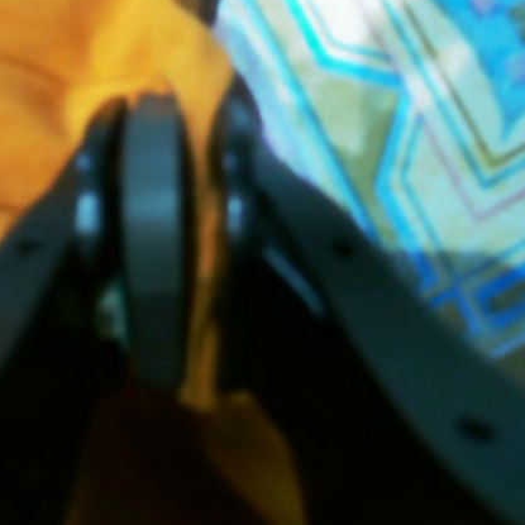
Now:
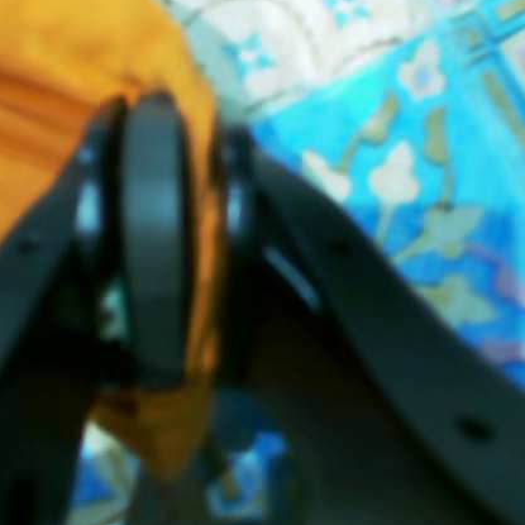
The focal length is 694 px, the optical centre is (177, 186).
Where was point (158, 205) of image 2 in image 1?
moved
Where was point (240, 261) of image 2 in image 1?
on the gripper
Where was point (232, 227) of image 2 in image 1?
on the gripper
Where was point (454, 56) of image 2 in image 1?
out of view
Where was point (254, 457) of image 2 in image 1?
out of view
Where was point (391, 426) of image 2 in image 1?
on the gripper
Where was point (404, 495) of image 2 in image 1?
on the gripper
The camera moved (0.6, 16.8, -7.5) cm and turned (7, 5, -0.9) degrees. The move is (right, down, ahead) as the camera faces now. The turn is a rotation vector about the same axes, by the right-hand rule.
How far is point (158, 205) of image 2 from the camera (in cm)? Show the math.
Match in image 1: it moved, so can't triangulate
Depth ≈ 9.2 cm
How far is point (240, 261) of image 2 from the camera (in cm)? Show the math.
Match in image 1: it moves with the camera, so can't triangulate
Depth ≈ 9.2 cm
